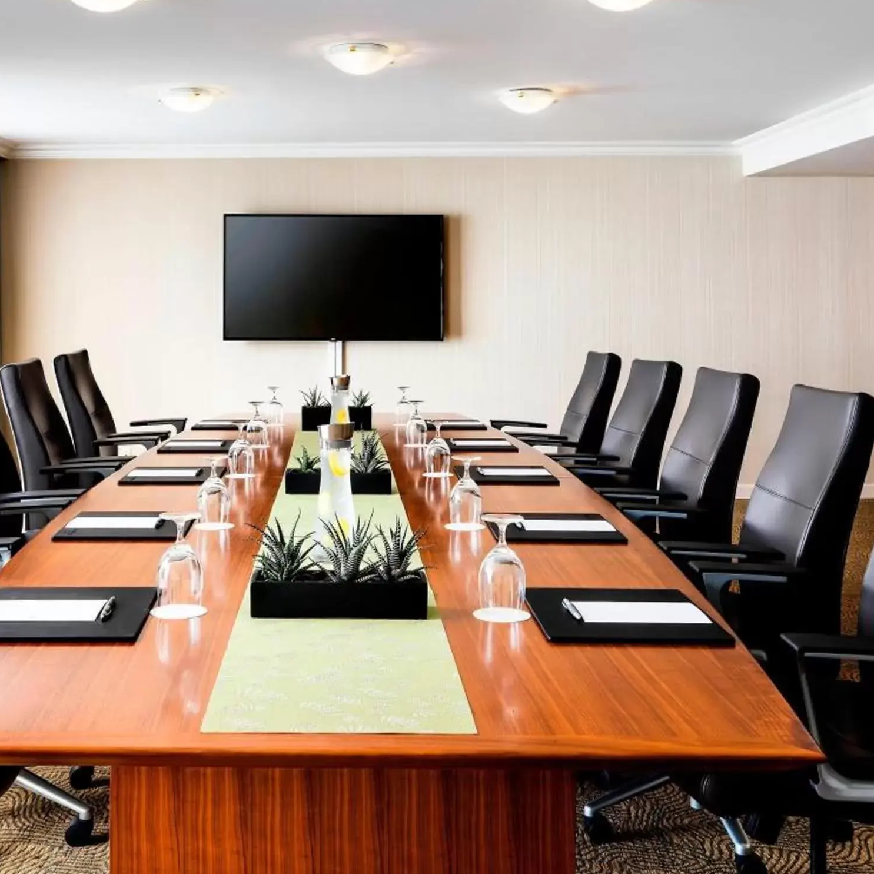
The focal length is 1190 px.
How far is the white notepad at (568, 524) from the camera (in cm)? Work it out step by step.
Edges: (521, 523), (611, 523)
Real size: about 21.0 cm
Apparent size = 611 - 521 = 90 px
Distance from the camera = focal length * real size / apparent size = 1190 * 21.0 / 90 = 277.7 cm
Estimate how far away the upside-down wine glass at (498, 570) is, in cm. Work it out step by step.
Edges: (502, 518), (502, 623)
Real size: about 17.6 cm
Apparent size = 623 - 518 = 105 px
Distance from the camera = focal length * real size / apparent size = 1190 * 17.6 / 105 = 199.5 cm
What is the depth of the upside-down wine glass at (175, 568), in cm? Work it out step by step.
Edges: (179, 519), (189, 619)
Real size: about 17.3 cm
Apparent size = sqrt((189 - 179)^2 + (619 - 519)^2) = 100 px
Distance from the camera = focal length * real size / apparent size = 1190 * 17.3 / 100 = 205.9 cm
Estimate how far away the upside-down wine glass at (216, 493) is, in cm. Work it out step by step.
Edges: (215, 459), (216, 530)
Real size: about 16.3 cm
Apparent size = sqrt((216 - 215)^2 + (530 - 459)^2) = 71 px
Distance from the camera = focal length * real size / apparent size = 1190 * 16.3 / 71 = 273.2 cm
